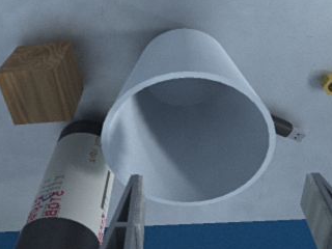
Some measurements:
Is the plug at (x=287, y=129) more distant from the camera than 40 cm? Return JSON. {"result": false}
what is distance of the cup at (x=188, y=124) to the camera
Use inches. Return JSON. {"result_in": 9.9}
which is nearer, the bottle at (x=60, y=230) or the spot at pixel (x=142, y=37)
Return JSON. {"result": "bottle at (x=60, y=230)"}
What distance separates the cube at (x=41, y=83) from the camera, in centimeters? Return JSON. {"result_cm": 21.5}
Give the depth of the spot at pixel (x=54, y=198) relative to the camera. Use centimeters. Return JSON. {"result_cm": 21.9}
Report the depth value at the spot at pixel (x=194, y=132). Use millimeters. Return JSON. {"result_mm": 246}
